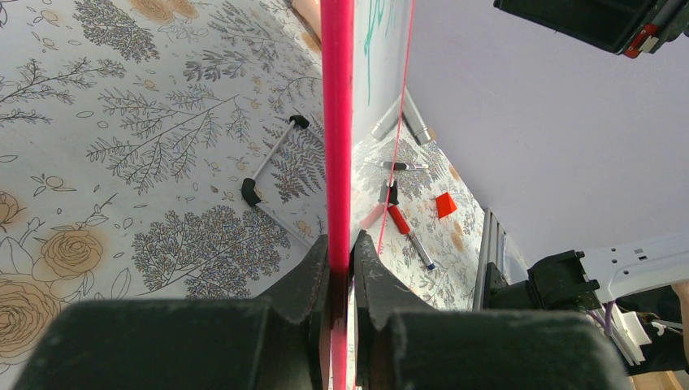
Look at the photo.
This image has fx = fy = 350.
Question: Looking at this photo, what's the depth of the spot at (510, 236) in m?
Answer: 0.844 meters.

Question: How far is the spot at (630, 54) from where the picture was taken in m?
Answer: Looks like 0.228 meters.

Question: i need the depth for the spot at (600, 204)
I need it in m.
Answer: The spot at (600, 204) sits about 0.741 meters away.

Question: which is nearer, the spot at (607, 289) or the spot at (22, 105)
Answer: The spot at (22, 105), I think.

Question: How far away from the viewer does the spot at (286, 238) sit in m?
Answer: It's about 0.314 meters away.

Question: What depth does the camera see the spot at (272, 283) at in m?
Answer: It's 0.280 meters away.

